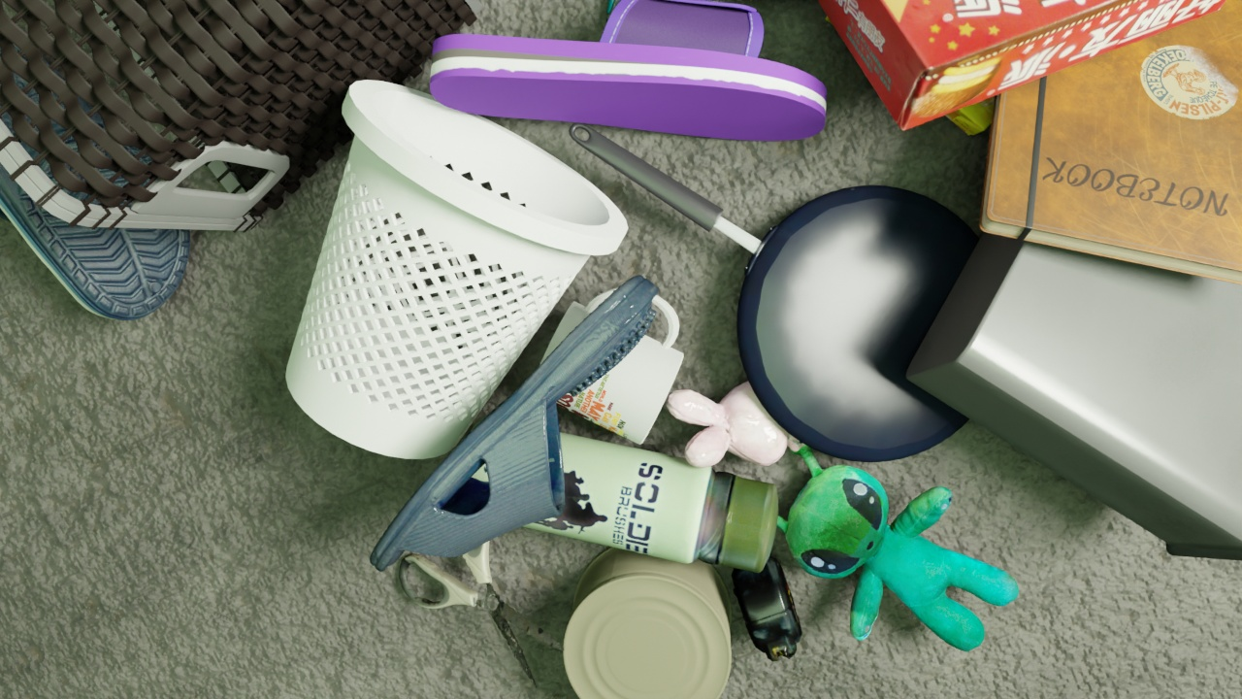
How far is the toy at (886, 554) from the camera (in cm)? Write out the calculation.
Edge pixels: (777, 521), (1019, 594)
Physical size across the view ≈ 18.8 cm
Size in pixels = √((1019 − 777)² + (594 − 521)²) = 253 px
Focal length ≈ 890 px
Depth = focal length × physical size / size in pixels = 890 × 18.8 / 253 = 66.1 cm
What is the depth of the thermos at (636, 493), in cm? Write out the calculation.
Edge pixels: (564, 484), (775, 532)
Physical size across the view ≈ 16.1 cm
Size in pixels = √((775 − 564)² + (532 − 484)²) = 216 px
Depth = focal length × physical size / size in pixels = 890 × 16.1 / 216 = 66.3 cm
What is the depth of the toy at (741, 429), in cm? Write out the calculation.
Edge pixels: (684, 457), (800, 444)
Physical size across the view ≈ 8.6 cm
Size in pixels = √((800 − 684)² + (457 − 444)²) = 117 px
Depth = focal length × physical size / size in pixels = 890 × 8.6 / 117 = 65.4 cm
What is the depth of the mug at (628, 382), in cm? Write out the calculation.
Edge pixels: (657, 295), (593, 422)
Physical size across the view ≈ 10.5 cm
Size in pixels = √((657 − 593)² + (422 − 295)²) = 142 px
Depth = focal length × physical size / size in pixels = 890 × 10.5 / 142 = 65.8 cm
